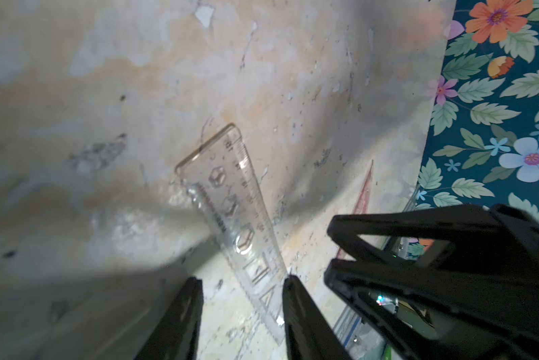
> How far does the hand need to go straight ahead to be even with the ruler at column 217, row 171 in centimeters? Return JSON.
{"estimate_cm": 2.0}
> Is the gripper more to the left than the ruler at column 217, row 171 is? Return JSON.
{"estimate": false}
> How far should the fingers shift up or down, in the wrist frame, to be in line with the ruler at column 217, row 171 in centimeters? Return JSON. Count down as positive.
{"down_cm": -4.0}
